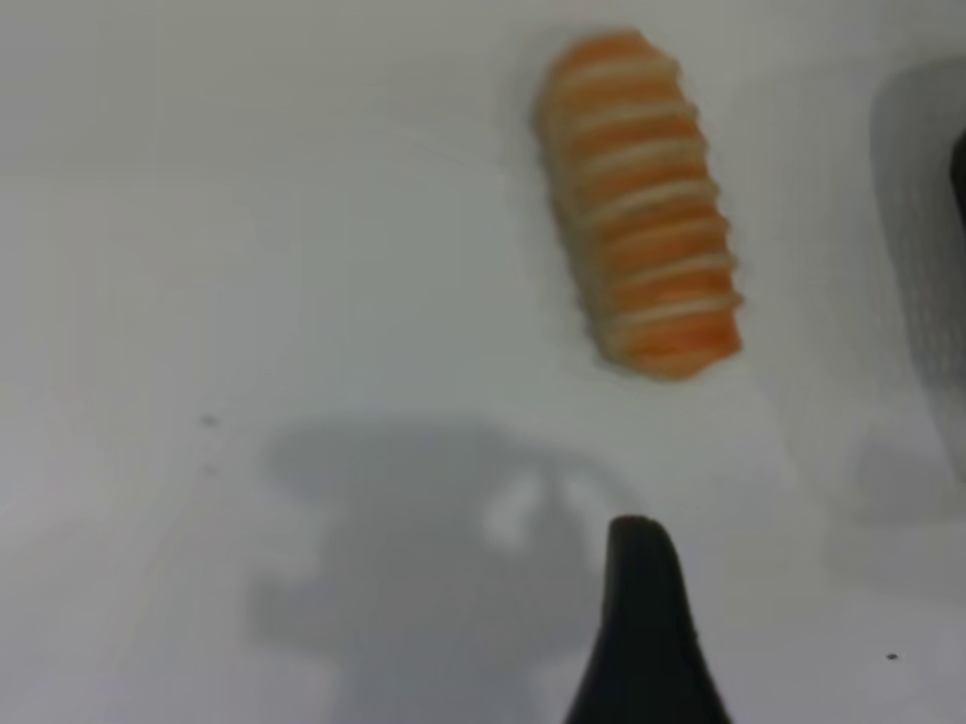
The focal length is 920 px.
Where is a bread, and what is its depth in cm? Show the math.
Pixel: (640, 204)
Edges: (591, 36), (684, 378)
Size in the image = sqrt((684 - 591)**2 + (378 - 36)**2) = 354 px
Actual size ~ 14.8 cm
Distance = focal length * actual size / size in the image = 920 * 14.8 / 354 = 38.5 cm
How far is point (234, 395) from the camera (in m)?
0.382
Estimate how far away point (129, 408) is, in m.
0.378
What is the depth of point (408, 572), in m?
0.376
